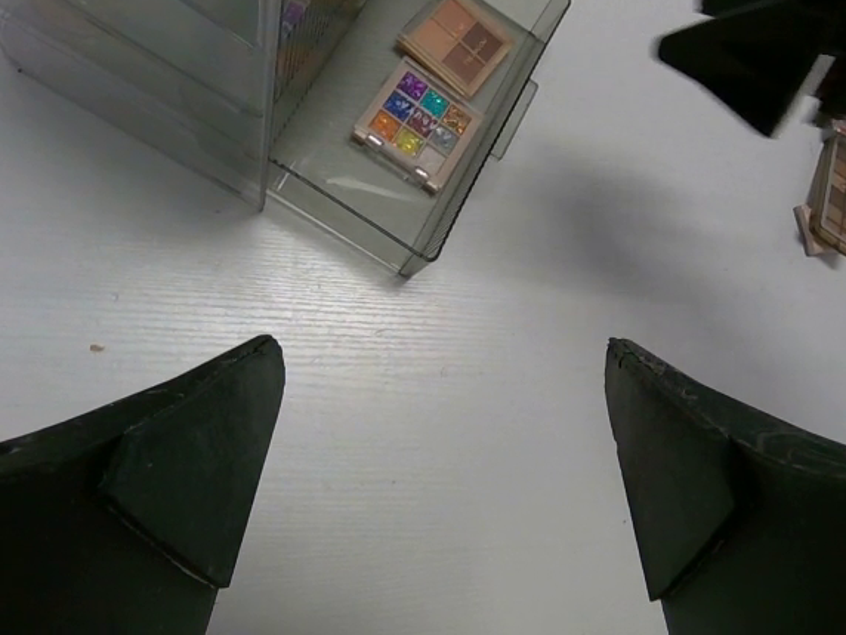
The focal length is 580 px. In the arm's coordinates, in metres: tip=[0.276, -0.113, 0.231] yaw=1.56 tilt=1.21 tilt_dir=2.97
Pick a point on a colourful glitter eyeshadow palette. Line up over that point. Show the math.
Colourful glitter eyeshadow palette: at (422, 130)
Spot straight below the gripper: (314, 412)
Gap right in the picture ≈ 0.057 m
Gap up in the picture ≈ 0.193 m
Picture right, in the arm's axes = (cos(yaw), sin(yaw)) = (cos(1.56), sin(1.56)) = (0.011, 1.000)
Picture up, in the arm's axes = (-sin(yaw), cos(yaw)) = (-1.000, 0.011)
Move = gap right × picture right + gap up × picture up = 0.057 × (0.011, 1.000) + 0.193 × (-1.000, 0.011) = (-0.192, 0.059) m
Target = tip + move = (0.276, -0.113) + (-0.192, 0.059) = (0.084, -0.054) m
Distance to move = √((-0.192)² + 0.059²) = 0.201 m
Lined up already (within 0.02 m)? 0.201 ≥ 0.02, so no
